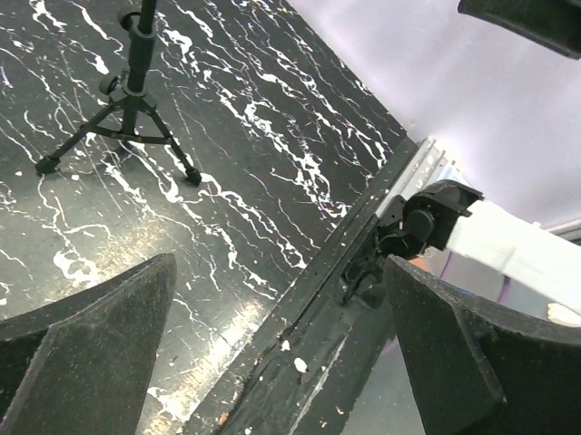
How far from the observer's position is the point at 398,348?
0.489 metres

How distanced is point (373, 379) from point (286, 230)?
0.729ft

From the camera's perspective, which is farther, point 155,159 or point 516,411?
point 155,159

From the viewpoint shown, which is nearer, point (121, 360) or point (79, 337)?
point (79, 337)

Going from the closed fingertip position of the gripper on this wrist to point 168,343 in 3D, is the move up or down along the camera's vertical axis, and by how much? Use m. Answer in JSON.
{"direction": "down", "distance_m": 0.107}

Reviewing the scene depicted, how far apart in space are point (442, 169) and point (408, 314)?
640 mm

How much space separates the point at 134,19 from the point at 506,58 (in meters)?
0.543

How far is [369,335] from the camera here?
1.558ft

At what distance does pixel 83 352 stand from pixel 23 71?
1.429 ft

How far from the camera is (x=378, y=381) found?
1.497ft

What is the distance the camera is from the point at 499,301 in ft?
2.016

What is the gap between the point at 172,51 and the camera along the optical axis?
0.491m

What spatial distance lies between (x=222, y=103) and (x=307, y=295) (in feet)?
0.948

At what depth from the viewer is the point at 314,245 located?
48.6 cm

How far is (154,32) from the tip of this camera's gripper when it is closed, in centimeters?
23.8

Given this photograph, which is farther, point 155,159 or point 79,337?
point 155,159

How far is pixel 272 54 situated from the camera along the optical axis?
58.2 centimetres

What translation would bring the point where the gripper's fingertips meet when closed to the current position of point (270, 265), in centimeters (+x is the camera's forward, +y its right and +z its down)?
(29.5, -1.5, 3.7)

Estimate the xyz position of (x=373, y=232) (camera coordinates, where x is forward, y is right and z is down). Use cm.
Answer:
(53.7, 13.5, 1.8)

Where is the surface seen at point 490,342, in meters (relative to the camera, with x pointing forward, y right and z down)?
(0.075, 0.044, 0.026)

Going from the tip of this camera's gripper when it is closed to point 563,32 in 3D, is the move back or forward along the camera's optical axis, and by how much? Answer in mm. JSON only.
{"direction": "forward", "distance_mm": 61}

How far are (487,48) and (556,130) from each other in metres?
0.177

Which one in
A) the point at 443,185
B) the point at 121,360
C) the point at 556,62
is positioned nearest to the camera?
the point at 121,360

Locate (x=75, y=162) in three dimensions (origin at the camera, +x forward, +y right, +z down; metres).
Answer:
(0.379, -0.224, -0.062)

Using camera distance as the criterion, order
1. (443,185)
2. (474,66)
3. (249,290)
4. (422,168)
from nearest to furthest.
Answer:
(249,290)
(443,185)
(474,66)
(422,168)

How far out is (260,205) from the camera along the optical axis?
1.534 ft

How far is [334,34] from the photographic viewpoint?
660 mm
